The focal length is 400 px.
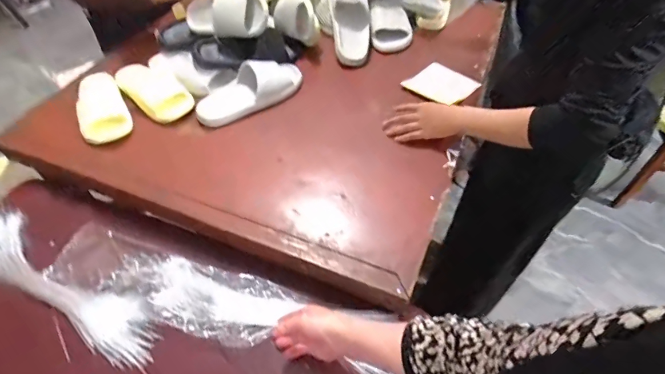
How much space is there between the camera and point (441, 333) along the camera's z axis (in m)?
0.46

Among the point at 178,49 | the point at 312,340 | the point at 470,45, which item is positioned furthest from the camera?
the point at 470,45

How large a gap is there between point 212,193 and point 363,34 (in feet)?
1.91

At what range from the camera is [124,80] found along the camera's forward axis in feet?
3.31

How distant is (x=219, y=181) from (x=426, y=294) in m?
0.54

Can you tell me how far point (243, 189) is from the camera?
79.1cm

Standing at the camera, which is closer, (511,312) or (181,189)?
(181,189)

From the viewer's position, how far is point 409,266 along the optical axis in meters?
0.68

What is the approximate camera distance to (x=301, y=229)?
0.73 meters

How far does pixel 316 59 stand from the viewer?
1054 millimetres

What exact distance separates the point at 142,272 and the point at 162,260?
0.132 ft

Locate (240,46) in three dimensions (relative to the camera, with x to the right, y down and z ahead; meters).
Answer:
(-0.225, -0.344, 0.964)

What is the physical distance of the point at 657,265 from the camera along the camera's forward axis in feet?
4.95

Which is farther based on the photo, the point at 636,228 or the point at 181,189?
the point at 636,228

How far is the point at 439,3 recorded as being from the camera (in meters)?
1.16

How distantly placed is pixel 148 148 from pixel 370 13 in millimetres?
660

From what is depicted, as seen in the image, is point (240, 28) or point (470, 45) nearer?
point (240, 28)

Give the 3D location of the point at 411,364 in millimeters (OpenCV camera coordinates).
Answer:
(92, 207, 471)

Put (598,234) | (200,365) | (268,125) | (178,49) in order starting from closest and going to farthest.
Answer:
(200,365), (268,125), (178,49), (598,234)

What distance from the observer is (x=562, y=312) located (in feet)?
4.59

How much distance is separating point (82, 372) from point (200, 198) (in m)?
0.34

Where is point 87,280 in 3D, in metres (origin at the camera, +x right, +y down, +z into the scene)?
(-0.458, 0.173, 0.747)

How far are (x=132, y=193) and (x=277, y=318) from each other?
1.241 ft
